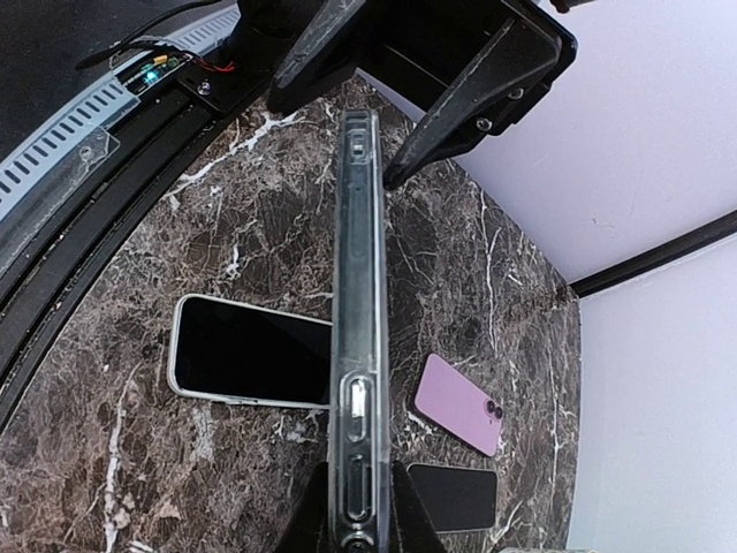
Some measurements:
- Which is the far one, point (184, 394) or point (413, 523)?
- Point (184, 394)
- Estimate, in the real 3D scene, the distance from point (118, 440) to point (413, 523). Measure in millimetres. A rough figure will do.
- 236 mm
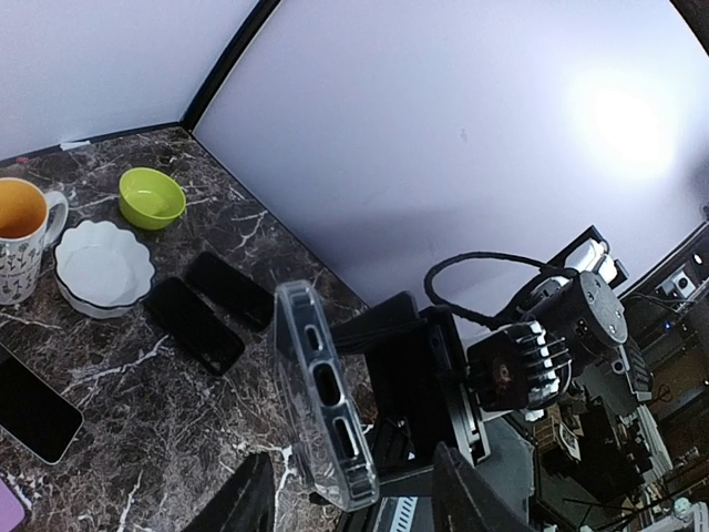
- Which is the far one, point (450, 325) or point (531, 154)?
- Point (531, 154)
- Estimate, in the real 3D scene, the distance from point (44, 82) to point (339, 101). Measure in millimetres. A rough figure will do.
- 561 mm
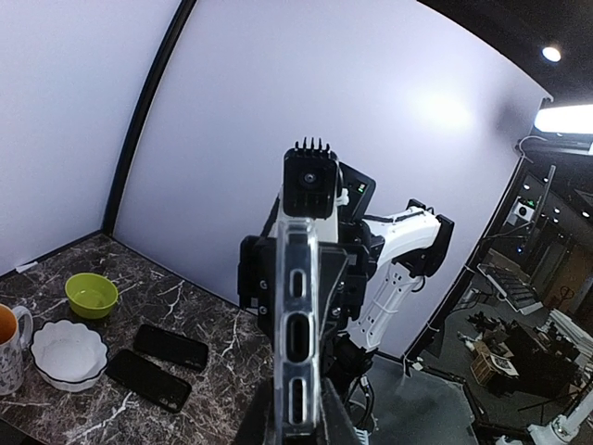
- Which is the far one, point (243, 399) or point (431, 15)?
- Point (431, 15)
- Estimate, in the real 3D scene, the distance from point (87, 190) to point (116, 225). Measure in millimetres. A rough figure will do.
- 206 mm
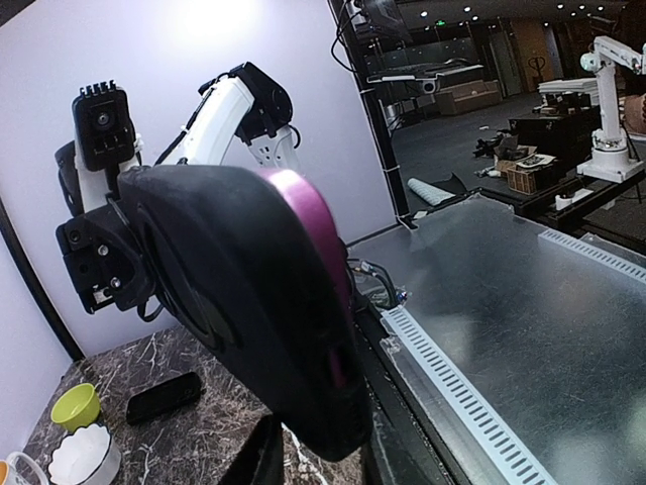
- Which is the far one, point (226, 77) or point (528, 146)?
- Point (528, 146)
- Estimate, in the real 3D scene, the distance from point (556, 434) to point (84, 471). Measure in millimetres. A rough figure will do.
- 644 mm
